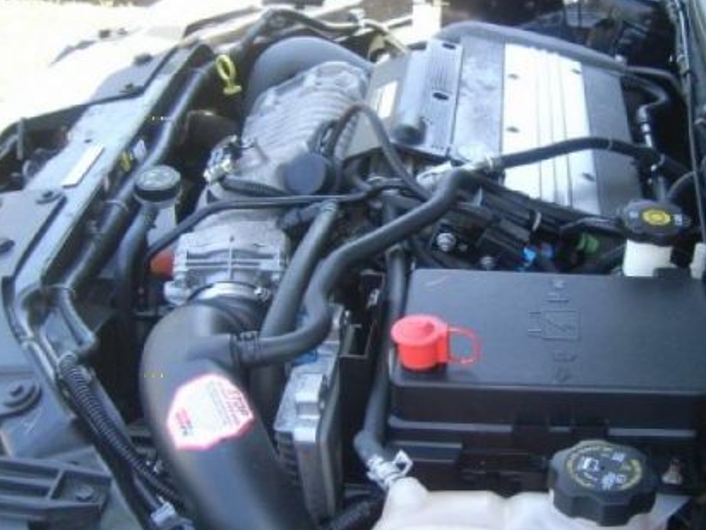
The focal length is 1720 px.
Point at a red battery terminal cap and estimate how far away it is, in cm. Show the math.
Position in the image: (432, 343)
Edge pixels: (391, 337), (480, 350)
Size in the image = sqrt((480 - 391)^2 + (350 - 337)^2) = 90 px
Physical size ≈ 7.0 cm
Distance = focal length * physical size / size in the image = 1720 * 7.0 / 90 = 133.8 cm
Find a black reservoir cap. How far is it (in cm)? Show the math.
Position in the image: (602, 482)
Edge pixels: (549, 474), (657, 491)
Size in the image = sqrt((657 - 549)^2 + (491 - 474)^2) = 109 px
Physical size ≈ 7.9 cm
Distance = focal length * physical size / size in the image = 1720 * 7.9 / 109 = 124.7 cm
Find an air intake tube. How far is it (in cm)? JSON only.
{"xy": [239, 484], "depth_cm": 131.1}
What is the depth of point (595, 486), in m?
1.23
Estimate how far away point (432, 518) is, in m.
1.28
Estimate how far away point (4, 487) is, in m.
1.28
